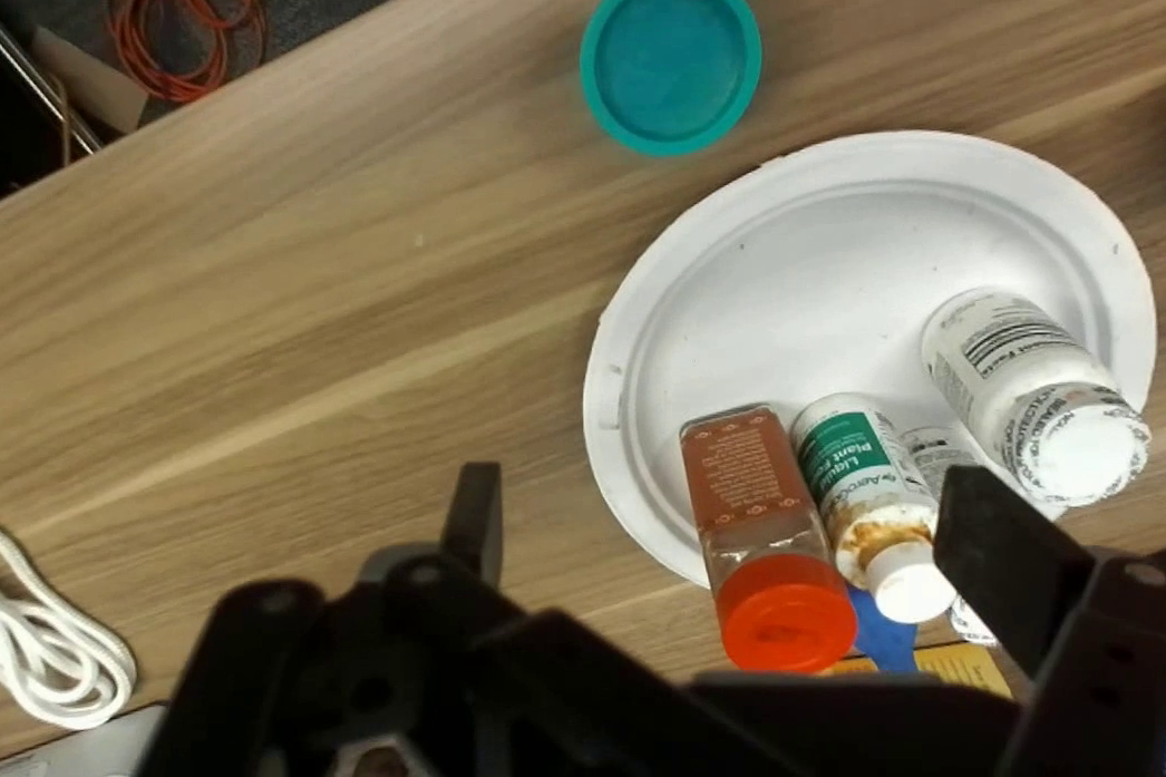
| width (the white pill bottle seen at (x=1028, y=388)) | 5 cm |
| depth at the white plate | 32 cm |
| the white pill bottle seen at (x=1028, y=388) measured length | 9 cm |
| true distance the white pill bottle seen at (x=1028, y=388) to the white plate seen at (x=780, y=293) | 9 cm |
